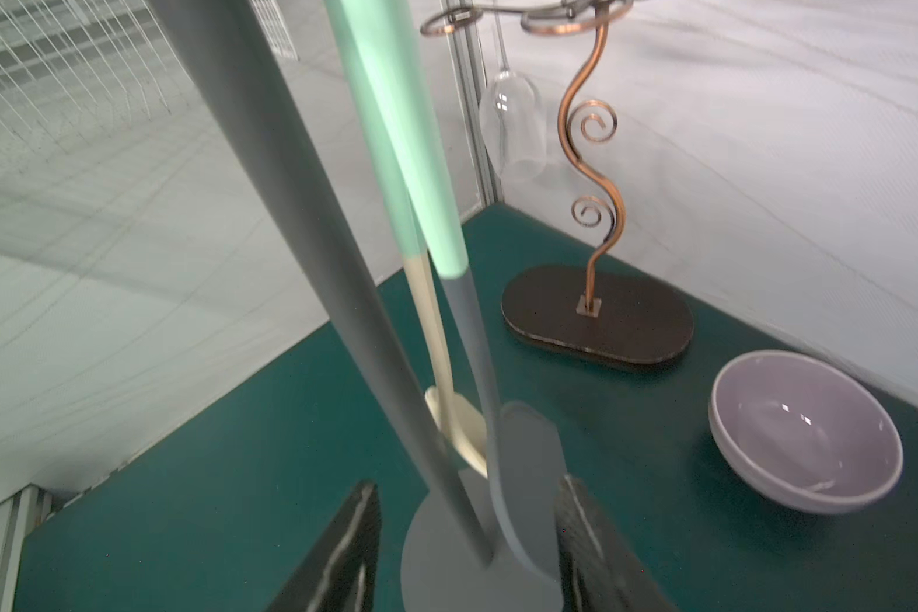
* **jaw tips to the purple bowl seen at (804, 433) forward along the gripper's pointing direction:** 18.7 centimetres
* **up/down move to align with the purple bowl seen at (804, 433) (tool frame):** 17.7 centimetres down
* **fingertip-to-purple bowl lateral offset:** 29.4 centimetres to the right
